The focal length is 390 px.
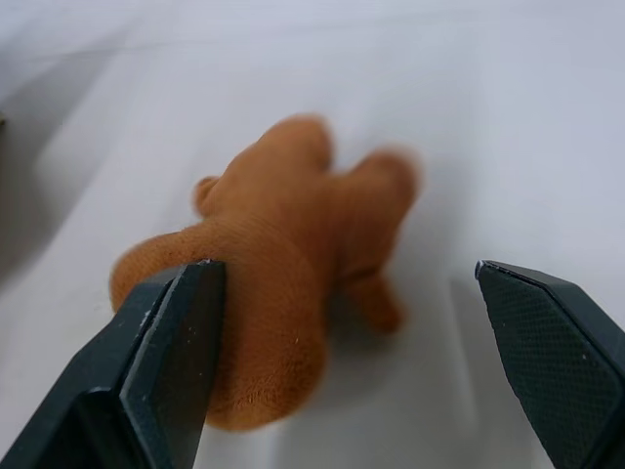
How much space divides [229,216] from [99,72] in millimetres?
211

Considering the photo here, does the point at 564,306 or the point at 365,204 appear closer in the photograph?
the point at 564,306

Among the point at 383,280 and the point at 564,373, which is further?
the point at 383,280

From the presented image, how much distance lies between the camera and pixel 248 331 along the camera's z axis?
0.295ft

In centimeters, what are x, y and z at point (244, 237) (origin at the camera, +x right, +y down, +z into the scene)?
(-1.6, 0.1, 9.6)

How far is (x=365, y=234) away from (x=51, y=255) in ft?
0.467

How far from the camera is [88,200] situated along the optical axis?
0.601 ft

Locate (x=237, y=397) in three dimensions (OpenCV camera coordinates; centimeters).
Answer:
(-1.6, 3.6, 8.6)

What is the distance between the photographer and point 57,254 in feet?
0.553

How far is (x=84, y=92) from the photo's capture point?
0.781 feet

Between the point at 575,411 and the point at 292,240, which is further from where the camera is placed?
the point at 292,240

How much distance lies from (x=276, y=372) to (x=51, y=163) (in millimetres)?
188

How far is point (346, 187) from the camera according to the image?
0.119 m

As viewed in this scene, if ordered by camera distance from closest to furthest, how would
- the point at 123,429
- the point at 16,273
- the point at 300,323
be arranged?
the point at 123,429, the point at 300,323, the point at 16,273

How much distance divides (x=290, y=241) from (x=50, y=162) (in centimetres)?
17.6

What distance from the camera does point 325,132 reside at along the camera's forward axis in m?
0.144

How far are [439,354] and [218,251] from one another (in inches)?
2.71

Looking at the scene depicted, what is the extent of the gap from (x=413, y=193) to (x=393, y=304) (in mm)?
35

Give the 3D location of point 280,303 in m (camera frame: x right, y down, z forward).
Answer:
(-0.007, 0.016, 0.091)

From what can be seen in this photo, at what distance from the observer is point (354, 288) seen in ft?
0.383

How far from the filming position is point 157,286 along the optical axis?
0.242 ft

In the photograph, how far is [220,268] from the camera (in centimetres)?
9.3

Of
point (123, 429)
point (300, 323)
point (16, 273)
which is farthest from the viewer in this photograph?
point (16, 273)
